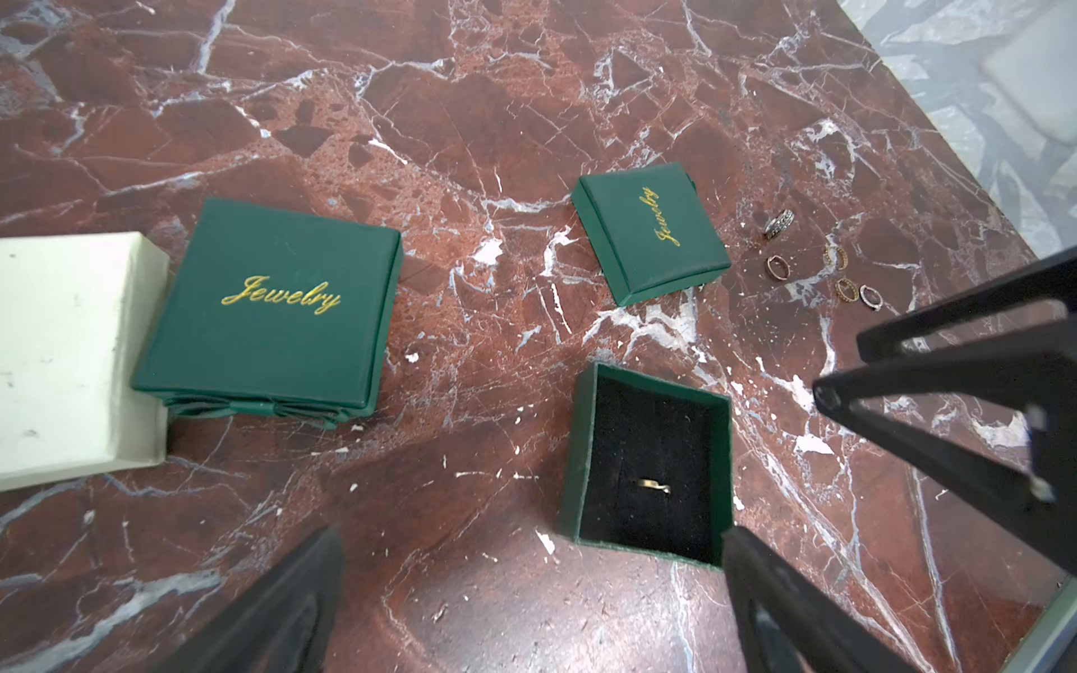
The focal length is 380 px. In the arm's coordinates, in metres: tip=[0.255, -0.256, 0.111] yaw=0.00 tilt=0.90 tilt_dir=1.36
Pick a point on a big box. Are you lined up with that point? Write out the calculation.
Big box: at (268, 303)
Going straight down, the gripper lands at: (483, 529)
Offset right in the image: about -0.102 m
Offset up in the image: about 0.086 m
Image right, in the arm's axes = (cos(yaw), sin(yaw)) = (cos(0.00), sin(0.00)) = (1.000, 0.000)
Image up, in the arm's axes = (-sin(yaw), cos(yaw)) = (0.000, 1.000)
Move = offset right * image right + offset up * image up = -0.102 * (1.000, 0.000) + 0.086 * (0.000, 1.000) = (-0.102, 0.086) m
Target = tip + move = (0.255, -0.256) + (-0.102, 0.086) = (0.153, -0.170) m
Distance to move = sqrt((-0.102)^2 + 0.086^2) = 0.133 m
Lined up (within 0.02 m)? 0.133 >= 0.02, so no
